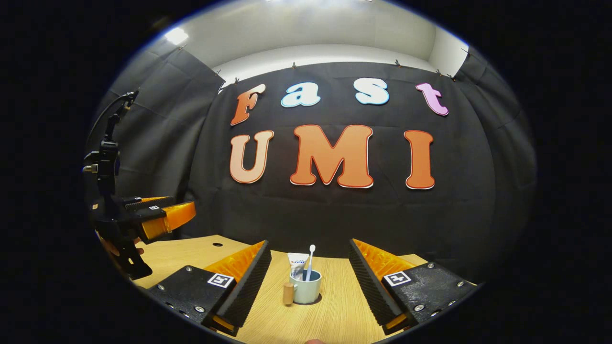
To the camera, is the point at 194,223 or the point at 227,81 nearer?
the point at 194,223

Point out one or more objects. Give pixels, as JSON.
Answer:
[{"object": "toothbrush", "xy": [310, 262]}, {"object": "wooden desktop", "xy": [334, 315]}, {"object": "coaster", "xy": [319, 298]}]

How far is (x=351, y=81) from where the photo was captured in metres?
0.704

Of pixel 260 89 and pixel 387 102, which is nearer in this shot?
pixel 387 102

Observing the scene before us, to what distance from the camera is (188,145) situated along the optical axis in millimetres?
768

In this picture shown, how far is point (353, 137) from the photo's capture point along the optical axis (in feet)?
2.078

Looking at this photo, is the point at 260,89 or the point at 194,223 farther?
the point at 260,89

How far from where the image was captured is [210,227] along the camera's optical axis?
2.428ft

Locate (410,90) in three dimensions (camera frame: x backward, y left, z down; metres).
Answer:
(-0.598, -0.589, -0.564)

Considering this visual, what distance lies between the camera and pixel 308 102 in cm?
73.8

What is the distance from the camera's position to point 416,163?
55.3 cm

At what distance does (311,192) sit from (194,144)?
0.881 meters

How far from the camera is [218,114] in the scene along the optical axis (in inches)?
35.99

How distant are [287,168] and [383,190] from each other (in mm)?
443

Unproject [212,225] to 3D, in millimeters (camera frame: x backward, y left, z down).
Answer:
(-750, 587, 338)

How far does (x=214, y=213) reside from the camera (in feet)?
2.619

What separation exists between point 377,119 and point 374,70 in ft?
1.549

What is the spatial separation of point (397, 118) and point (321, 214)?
2.063 feet
